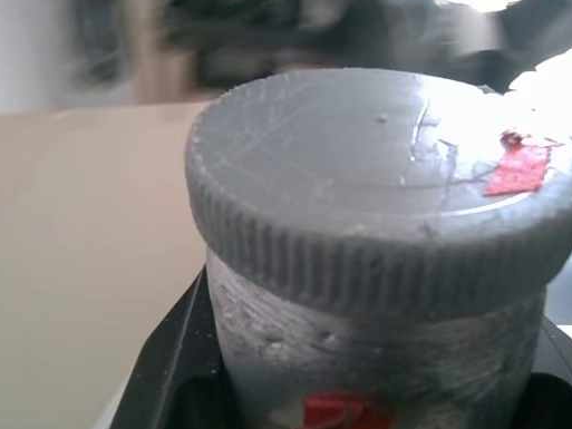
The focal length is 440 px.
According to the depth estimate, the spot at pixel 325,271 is 51 mm from the camera.
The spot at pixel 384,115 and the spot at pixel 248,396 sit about 44 mm from each other.
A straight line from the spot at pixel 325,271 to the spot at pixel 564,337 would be 45 mm long.
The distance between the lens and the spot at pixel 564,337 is 67 mm.
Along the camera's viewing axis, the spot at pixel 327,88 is 68 mm out.
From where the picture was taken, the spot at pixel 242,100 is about 65 mm away.
